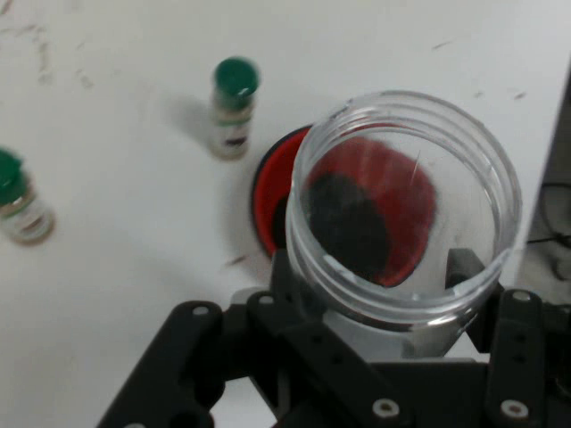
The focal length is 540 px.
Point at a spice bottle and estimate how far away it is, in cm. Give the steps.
Position in the image: (236, 82)
Endpoints: (213, 106), (254, 109)
Span in the image = sqrt((254 - 213)^2 + (109 - 106)^2) = 41 px
Actual span: about 3.3 cm
Depth = focal length * actual span / span in the image = 540 * 3.3 / 41 = 43.5 cm
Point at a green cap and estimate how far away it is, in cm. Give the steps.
Position in the image: (12, 178)
Endpoints: (13, 155), (13, 201)
Span in the image = 201 - 155 = 46 px
Actual span: about 3.2 cm
Depth = focal length * actual span / span in the image = 540 * 3.2 / 46 = 37.6 cm
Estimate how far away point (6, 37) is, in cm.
53.1
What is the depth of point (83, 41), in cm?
54.0
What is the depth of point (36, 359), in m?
0.42
